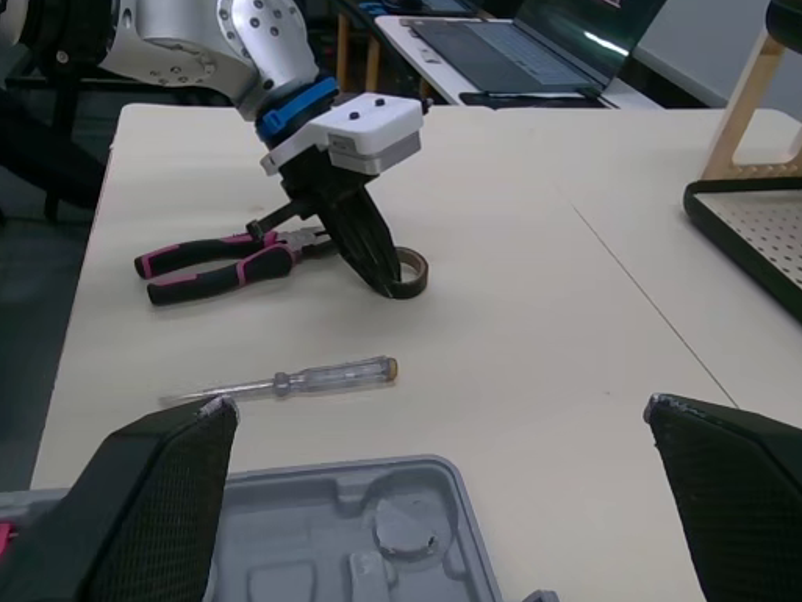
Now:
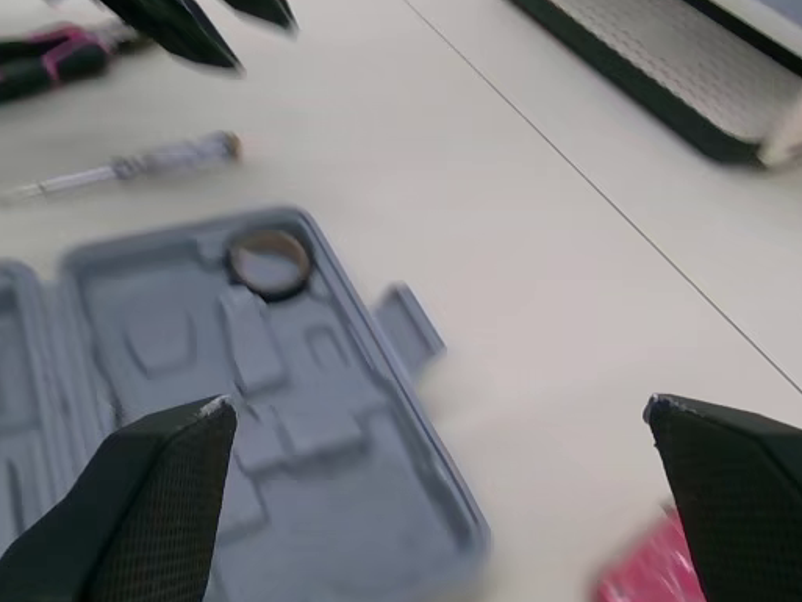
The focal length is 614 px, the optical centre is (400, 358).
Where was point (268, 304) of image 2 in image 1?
[396, 568]
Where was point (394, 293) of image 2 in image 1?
[539, 600]
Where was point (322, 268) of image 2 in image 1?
[461, 536]
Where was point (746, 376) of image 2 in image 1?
out of view
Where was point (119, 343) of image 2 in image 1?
[239, 591]
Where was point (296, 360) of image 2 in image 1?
out of view
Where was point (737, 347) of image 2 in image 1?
out of view
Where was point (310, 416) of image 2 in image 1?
out of view
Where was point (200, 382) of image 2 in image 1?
out of view
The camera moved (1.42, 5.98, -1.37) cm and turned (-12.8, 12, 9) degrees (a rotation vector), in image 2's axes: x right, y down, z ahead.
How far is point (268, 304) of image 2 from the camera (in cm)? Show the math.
Same point in image 1: (396, 568)
Lens distortion: small
Corrected for the turn = (396, 568) rotated by (12.8, -12, -9) degrees = (290, 434)
Shift in y = 434 - 304 = 130 px
Pixels from centre = 434 - 358 = 76 px
Depth = (focal length · move down - pixels from centre · move ahead) / shift = (614 · 5.98 - 76 · (-1.37)) / 130 = (3671.72 - (-104.12)) / 130 = 3775.84 / 130 = 29.0 cm
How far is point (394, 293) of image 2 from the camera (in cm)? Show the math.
Same point in image 1: (539, 600)
Lens distortion: small
Corrected for the turn = (539, 600) rotated by (12.8, -12, -9) degrees = (427, 435)
Shift in y = 435 - 293 = 142 px
Pixels from centre = 435 - 358 = 77 px
Depth = (focal length · move down - pixels from centre · move ahead) / shift = (614 · 5.98 - 77 · (-1.37)) / 142 = (3671.72 - (-105.49)) / 142 = 3777.21 / 142 = 26.6 cm
